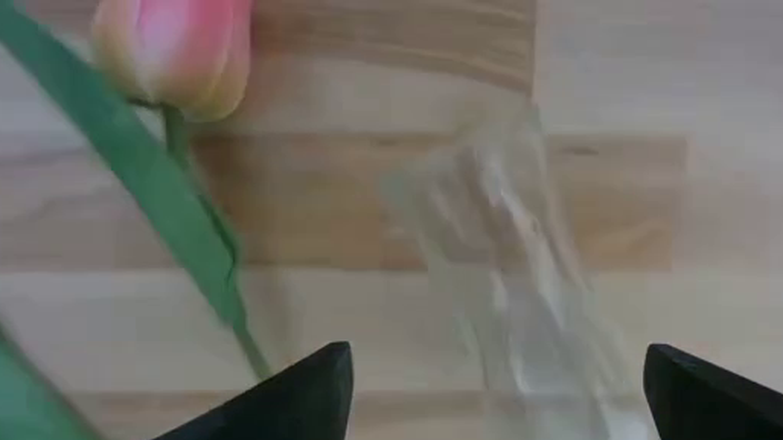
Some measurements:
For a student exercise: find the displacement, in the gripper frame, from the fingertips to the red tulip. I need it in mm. 78 to the left / 68 up / 30 forward
